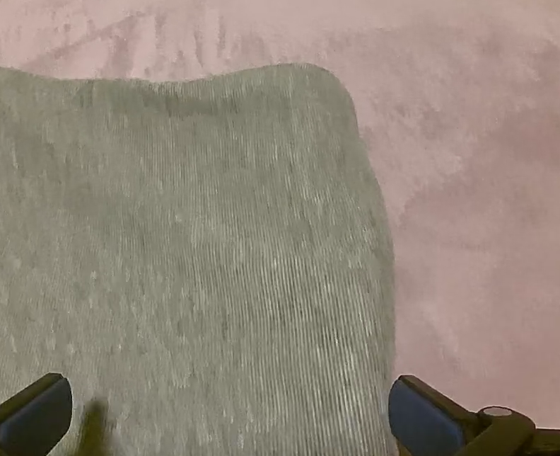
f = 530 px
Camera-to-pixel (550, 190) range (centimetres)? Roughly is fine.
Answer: That's 28 cm.
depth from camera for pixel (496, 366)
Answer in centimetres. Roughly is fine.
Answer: Roughly 20 cm.
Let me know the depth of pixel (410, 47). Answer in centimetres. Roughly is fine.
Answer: Maybe 37 cm.
